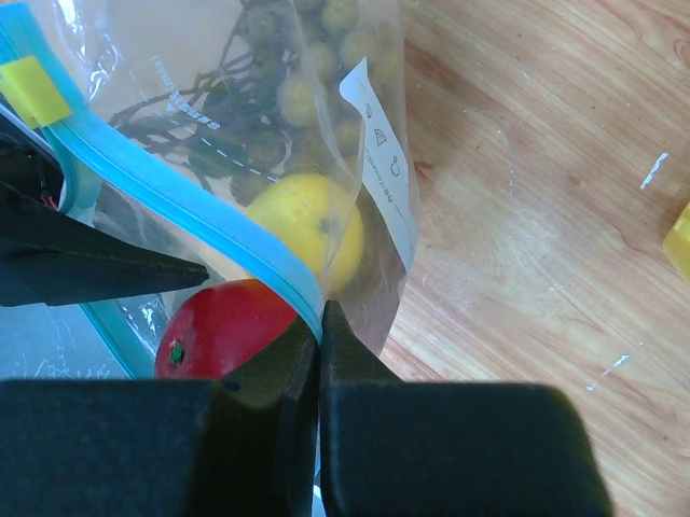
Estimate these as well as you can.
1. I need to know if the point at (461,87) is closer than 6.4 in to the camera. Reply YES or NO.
NO
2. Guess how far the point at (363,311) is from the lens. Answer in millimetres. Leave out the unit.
206
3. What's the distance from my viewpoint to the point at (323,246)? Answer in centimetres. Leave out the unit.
18.7
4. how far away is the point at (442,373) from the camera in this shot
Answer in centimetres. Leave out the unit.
37.1
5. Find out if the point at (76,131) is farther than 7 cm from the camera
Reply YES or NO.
YES
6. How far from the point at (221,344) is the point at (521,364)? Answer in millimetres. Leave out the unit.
275
